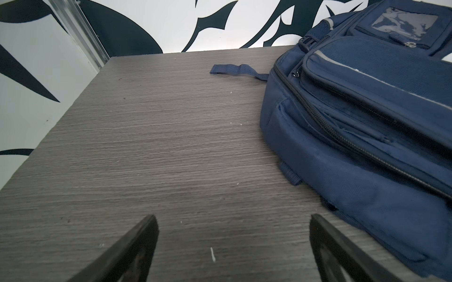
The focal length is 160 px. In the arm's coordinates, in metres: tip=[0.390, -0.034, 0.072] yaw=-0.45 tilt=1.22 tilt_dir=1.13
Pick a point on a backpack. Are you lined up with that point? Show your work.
Backpack: pixel (357, 111)
Going straight down, the gripper lands at: (231, 245)
Offset right in the picture ~ 0.127 m
Offset up in the picture ~ 0.097 m
Picture right, in the arm's axes = (cos(yaw), sin(yaw)) = (cos(-0.45), sin(-0.45)) = (0.900, -0.435)
Picture up, in the arm's axes = (-sin(yaw), cos(yaw)) = (0.435, 0.900)
Move = offset right * picture right + offset up * picture up = 0.127 * (0.900, -0.435) + 0.097 * (0.435, 0.900) = (0.156, 0.032) m
Target = tip + move = (0.390, -0.034) + (0.156, 0.032) = (0.546, -0.002) m
Length of the move = sqrt(0.156**2 + 0.032**2) = 0.159 m
Lined up (within 0.02 m)? 0.159 >= 0.02, so no
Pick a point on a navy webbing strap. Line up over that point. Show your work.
Navy webbing strap: pixel (229, 68)
Going straight down, the gripper lands at: (231, 245)
Offset right in the picture ~ -0.001 m
Offset up in the picture ~ 0.282 m
Picture right, in the arm's axes = (cos(yaw), sin(yaw)) = (cos(-0.45), sin(-0.45)) = (0.900, -0.435)
Picture up, in the arm's axes = (-sin(yaw), cos(yaw)) = (0.435, 0.900)
Move = offset right * picture right + offset up * picture up = -0.001 * (0.900, -0.435) + 0.282 * (0.435, 0.900) = (0.122, 0.254) m
Target = tip + move = (0.390, -0.034) + (0.122, 0.254) = (0.512, 0.220) m
Length of the move = sqrt(0.122**2 + 0.254**2) = 0.282 m
Lined up to begin with (within 0.02 m)? 0.282 >= 0.02, so no
